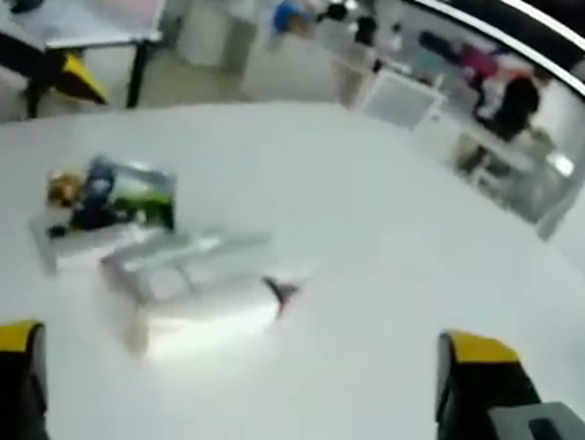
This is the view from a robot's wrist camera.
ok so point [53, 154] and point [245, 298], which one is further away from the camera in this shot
point [53, 154]

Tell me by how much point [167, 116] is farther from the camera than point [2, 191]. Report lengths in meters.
about 0.300 metres

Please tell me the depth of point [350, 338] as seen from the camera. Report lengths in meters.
about 0.337 metres

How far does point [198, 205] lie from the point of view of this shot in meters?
about 0.416 metres

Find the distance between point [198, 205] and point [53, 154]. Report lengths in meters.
about 0.223 metres

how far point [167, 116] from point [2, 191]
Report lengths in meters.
about 0.360 metres

